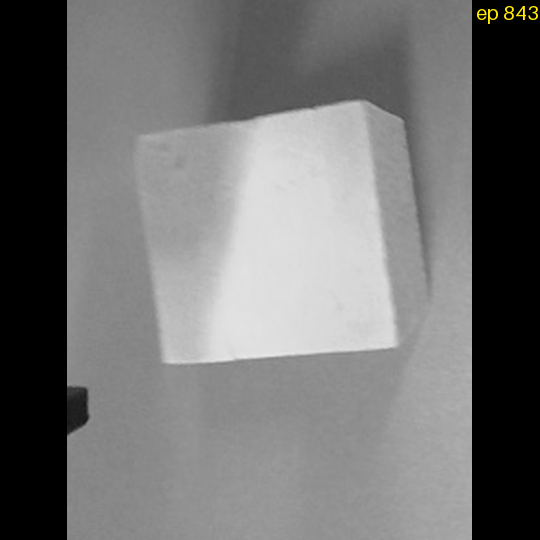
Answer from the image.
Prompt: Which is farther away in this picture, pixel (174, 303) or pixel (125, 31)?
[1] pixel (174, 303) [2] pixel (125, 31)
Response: [2]

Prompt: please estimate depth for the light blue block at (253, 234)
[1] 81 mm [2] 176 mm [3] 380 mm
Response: [2]

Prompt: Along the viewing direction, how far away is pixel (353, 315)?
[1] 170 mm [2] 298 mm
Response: [1]

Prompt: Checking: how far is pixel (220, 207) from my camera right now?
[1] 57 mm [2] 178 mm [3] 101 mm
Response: [2]

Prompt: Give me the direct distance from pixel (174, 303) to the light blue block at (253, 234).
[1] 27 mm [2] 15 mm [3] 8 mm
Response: [1]

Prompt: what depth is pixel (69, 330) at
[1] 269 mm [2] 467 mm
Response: [1]

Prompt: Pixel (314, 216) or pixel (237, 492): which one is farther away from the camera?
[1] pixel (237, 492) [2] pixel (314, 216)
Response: [1]

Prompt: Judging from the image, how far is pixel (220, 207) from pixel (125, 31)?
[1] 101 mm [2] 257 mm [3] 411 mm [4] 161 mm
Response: [1]

